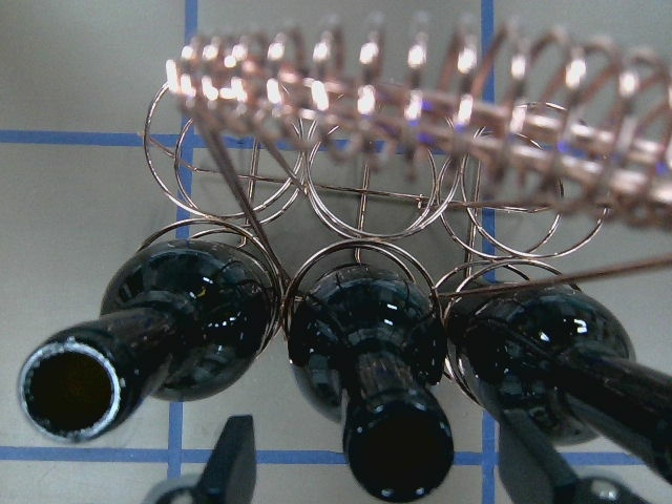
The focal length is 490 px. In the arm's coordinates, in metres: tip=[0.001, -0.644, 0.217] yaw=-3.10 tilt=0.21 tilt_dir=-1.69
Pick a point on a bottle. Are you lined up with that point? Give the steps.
Bottle: pixel (368, 338)
Spot straight below the gripper: (375, 431)
Offset right in the image ≈ 0.000 m
Offset up in the image ≈ 0.028 m
Image right, in the arm's axes = (cos(yaw), sin(yaw)) = (cos(-3.10), sin(-3.10)) = (-0.999, -0.042)
Image up, in the arm's axes = (-sin(yaw), cos(yaw)) = (0.042, -0.999)
Move = offset right × image right + offset up × image up = 0.000 × (-0.999, -0.042) + 0.028 × (0.042, -0.999) = (0.001, -0.028) m
Target = tip + move = (0.001, -0.644) + (0.001, -0.028) = (0.002, -0.672) m
Distance to move = √(0.001² + (-0.028)²) = 0.028 m
Lined up (within 0.02 m)? 0.028 ≥ 0.02, so no
